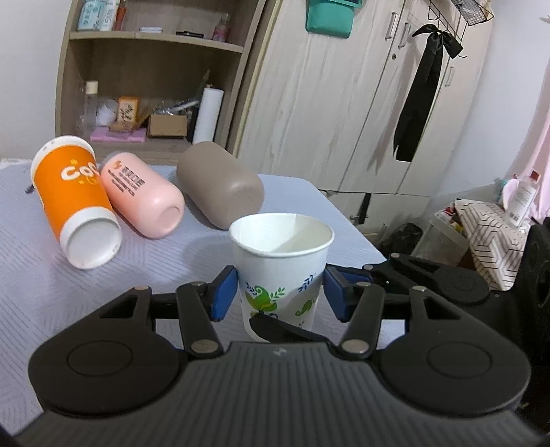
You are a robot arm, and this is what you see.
Please determine whether the white leaf-printed paper cup is closer to the camera than point (x=153, y=264).
Answer: Yes
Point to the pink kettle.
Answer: Pink kettle not found
What's the distance from my viewpoint to point (x=307, y=264)?
Answer: ~127 mm
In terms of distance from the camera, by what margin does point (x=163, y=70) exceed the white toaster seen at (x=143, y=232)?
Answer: Not found
